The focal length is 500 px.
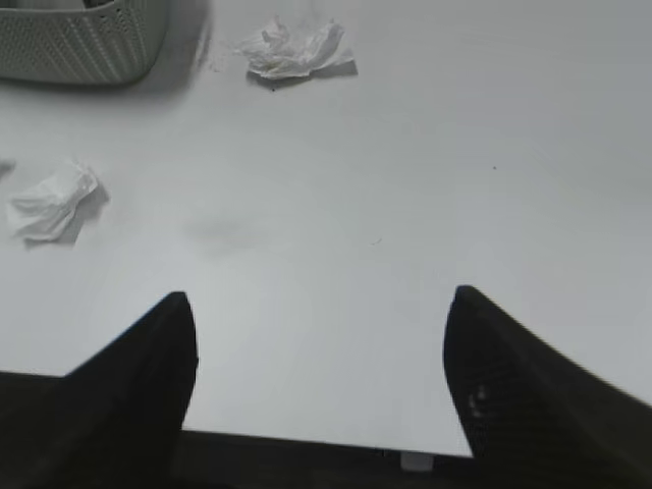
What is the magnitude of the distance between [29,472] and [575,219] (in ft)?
1.30

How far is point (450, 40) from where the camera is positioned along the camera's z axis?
0.46 metres

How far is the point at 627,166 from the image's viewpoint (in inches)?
15.89

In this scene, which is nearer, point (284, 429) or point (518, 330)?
point (518, 330)

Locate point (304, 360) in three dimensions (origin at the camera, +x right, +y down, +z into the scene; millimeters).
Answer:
(-16, 91, 338)

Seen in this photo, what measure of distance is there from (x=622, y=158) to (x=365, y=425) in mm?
294

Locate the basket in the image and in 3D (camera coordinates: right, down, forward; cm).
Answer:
[83, 46], at (-18.4, -13.4, 37.7)

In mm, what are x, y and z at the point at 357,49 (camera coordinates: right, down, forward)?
(26, -161, 459)

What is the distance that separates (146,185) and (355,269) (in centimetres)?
17.9

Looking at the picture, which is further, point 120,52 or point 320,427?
point 120,52

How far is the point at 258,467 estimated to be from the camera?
12.28 inches

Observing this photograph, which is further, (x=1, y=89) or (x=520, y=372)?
(x=1, y=89)

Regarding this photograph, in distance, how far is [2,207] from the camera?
389 mm

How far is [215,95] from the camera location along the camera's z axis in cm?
43.7

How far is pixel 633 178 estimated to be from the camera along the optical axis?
1.309 ft

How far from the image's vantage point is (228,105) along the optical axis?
0.43 m

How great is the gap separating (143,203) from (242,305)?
11.8 centimetres

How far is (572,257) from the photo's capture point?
0.37 m
